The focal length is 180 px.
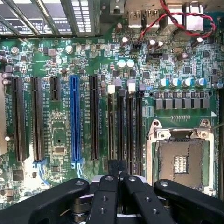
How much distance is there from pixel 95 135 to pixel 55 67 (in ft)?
0.284

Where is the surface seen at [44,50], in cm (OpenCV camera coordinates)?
(-7.3, -6.7, 19.5)

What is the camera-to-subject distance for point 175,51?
0.676ft

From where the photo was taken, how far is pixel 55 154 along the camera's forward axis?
201mm

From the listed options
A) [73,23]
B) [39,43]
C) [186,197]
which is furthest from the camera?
[39,43]

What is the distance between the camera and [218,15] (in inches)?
7.89

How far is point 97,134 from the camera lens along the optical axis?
19.8 cm

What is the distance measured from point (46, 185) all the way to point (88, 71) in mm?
136

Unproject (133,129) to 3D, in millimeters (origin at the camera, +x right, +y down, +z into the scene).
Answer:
(24, 19, 204)

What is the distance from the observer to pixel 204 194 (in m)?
0.093

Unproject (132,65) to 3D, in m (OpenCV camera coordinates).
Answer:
(0.021, -0.049, 0.195)

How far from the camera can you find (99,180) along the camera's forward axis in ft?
0.372

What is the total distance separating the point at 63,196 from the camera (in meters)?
0.090

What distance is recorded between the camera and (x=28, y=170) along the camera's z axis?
0.655 feet

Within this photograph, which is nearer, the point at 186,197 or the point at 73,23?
the point at 186,197

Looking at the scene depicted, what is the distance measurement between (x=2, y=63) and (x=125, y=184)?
0.585 ft

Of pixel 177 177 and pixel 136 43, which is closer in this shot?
pixel 136 43

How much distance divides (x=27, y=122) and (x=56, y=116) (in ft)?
0.108

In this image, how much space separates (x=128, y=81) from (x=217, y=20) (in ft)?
0.384

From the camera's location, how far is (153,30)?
199 mm

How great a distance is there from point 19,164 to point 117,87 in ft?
0.455

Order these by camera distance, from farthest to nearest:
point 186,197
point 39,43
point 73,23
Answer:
point 39,43 > point 73,23 > point 186,197
